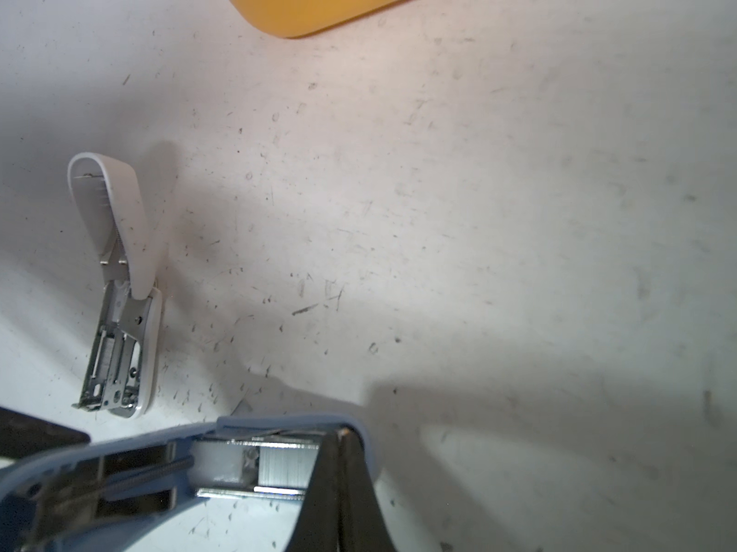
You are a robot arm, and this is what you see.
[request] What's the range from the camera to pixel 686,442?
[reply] 3.5 in
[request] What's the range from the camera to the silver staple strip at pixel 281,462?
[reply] 3.9 in
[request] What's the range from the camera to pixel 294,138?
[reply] 5.3 in
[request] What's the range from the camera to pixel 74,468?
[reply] 3.0 in
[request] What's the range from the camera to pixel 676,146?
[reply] 3.9 in
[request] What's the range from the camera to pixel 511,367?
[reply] 4.0 in
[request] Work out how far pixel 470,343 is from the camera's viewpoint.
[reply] 4.2 in
